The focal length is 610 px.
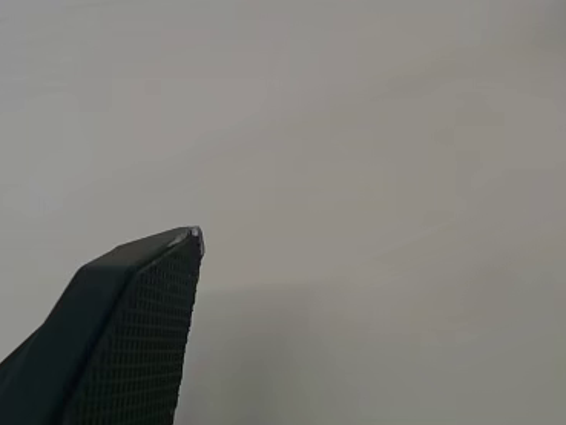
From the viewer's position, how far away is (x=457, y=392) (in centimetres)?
9.7

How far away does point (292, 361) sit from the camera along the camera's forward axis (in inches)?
4.18

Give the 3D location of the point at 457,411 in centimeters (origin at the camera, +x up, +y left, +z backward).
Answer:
(-3.2, -2.8, -9.5)

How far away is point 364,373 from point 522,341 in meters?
0.027

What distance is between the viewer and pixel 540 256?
0.110m

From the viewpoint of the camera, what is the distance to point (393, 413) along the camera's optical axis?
97 millimetres

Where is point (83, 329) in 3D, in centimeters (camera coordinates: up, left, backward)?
(-1.3, 2.1, -6.9)

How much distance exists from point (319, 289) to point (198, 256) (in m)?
0.028

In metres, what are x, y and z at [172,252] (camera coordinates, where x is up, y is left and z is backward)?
(-0.006, 0.015, -0.088)

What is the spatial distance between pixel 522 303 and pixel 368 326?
2.8cm

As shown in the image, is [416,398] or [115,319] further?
[416,398]

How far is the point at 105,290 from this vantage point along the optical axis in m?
0.074

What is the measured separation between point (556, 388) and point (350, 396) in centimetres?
3.3

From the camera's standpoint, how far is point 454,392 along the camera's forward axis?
0.097 m

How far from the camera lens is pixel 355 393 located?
10.0cm

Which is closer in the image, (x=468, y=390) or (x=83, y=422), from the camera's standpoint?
(x=83, y=422)

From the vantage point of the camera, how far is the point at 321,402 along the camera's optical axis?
0.100 metres

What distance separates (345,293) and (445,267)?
0.020 meters

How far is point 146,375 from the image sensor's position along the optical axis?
3.10 inches
